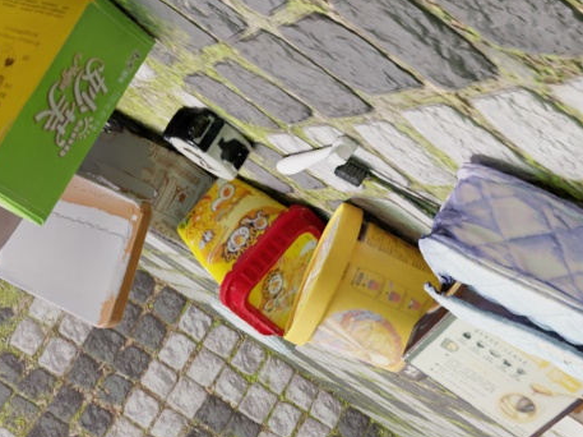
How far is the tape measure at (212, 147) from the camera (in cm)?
96.1
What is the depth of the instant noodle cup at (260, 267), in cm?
109.9
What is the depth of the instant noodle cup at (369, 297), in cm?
92.8
